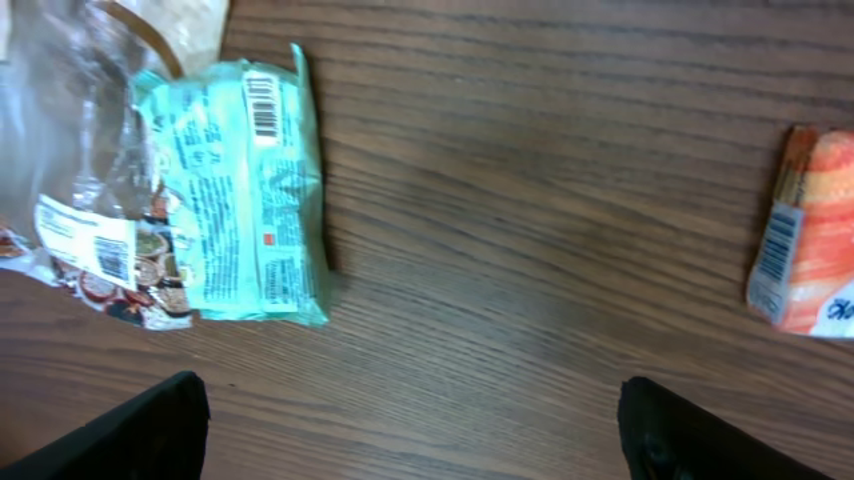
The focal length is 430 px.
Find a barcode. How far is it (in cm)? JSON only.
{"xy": [111, 248], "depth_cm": 20.5}
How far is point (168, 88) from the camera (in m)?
0.179
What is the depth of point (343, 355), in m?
0.242
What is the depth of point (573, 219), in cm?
18.8
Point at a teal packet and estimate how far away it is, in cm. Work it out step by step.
Position in the image: (230, 120)
Edges: (217, 64), (260, 319)
Size in the image = √((260 − 217)² + (319 − 64)²) = 259 px
Actual size ≈ 11.6 cm
Distance from the camera = focal length × actual size / size in the image = 430 × 11.6 / 259 = 19.3 cm
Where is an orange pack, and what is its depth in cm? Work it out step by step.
Position in the image: (802, 274)
Edges: (800, 127), (800, 334)
Size in the image = 334 − 127 = 207 px
Actual size ≈ 7.5 cm
Distance from the camera = focal length × actual size / size in the image = 430 × 7.5 / 207 = 15.6 cm
